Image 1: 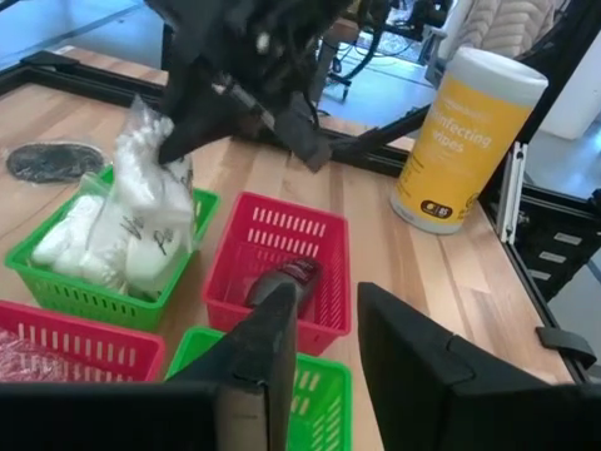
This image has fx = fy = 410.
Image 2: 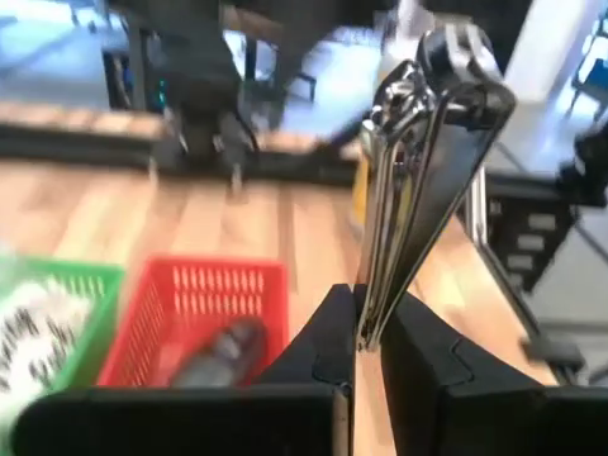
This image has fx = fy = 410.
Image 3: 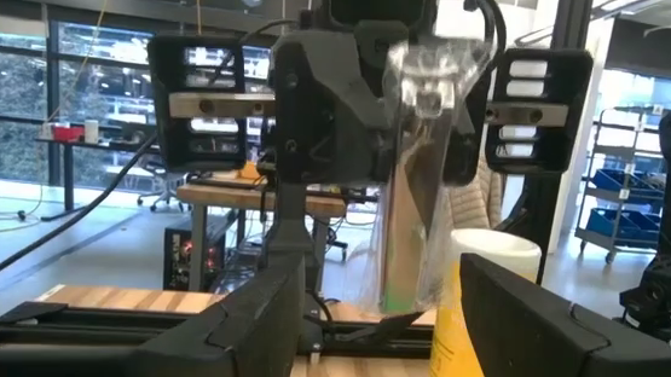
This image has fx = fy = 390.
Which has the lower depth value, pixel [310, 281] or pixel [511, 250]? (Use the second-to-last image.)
That would be pixel [310, 281].
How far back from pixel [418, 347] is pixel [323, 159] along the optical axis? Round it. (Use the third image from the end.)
Roughly 20 cm.
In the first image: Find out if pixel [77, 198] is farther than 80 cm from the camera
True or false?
False
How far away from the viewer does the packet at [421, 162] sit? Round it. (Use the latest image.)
The camera is 10 cm from the packet at [421, 162].
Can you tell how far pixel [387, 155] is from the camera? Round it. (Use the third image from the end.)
Pixel [387, 155] sits about 66 cm away.
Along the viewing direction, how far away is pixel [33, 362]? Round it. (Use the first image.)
Estimated at 24 cm.
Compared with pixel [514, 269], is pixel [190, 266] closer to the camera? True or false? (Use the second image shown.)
True
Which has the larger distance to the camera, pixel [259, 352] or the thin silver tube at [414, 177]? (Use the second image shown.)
Pixel [259, 352], by depth.
